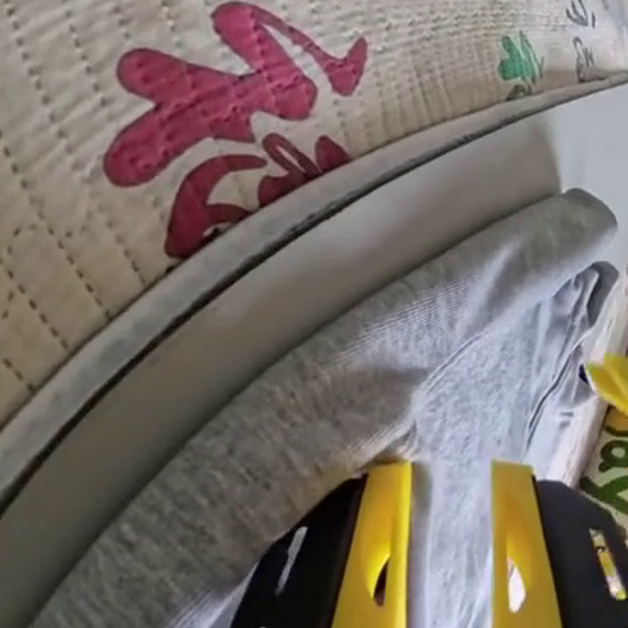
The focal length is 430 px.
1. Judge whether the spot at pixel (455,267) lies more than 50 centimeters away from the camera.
no
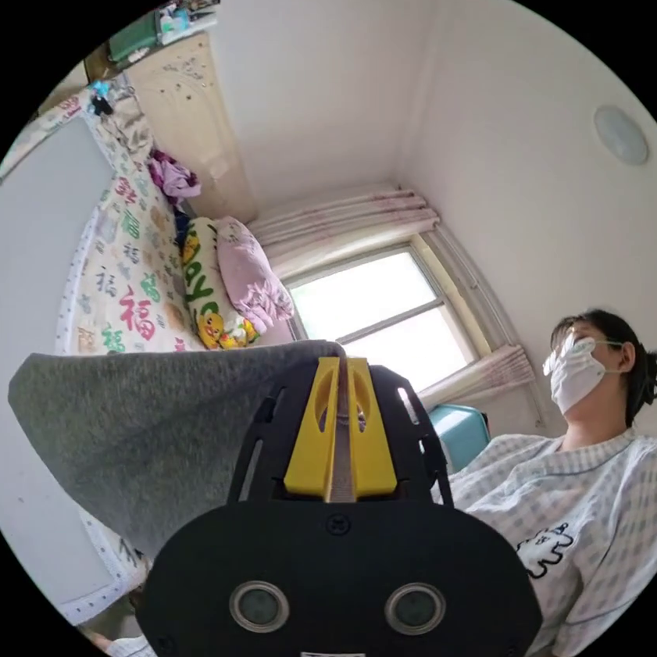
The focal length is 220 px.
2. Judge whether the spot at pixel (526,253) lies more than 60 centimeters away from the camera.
yes
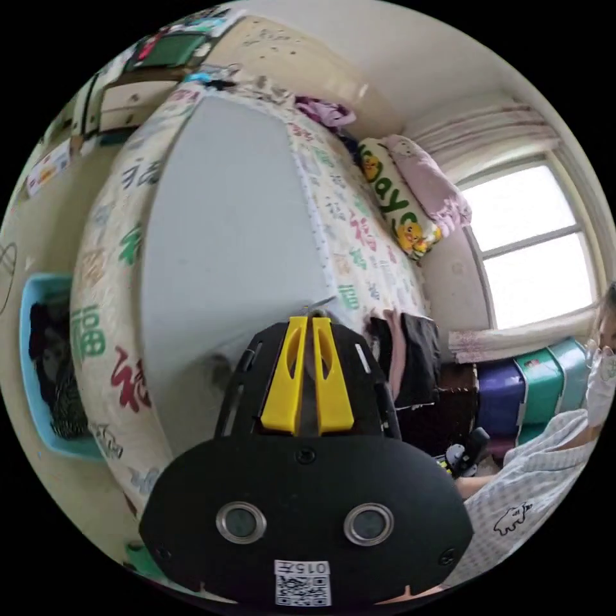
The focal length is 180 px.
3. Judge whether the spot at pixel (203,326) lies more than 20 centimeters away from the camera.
yes
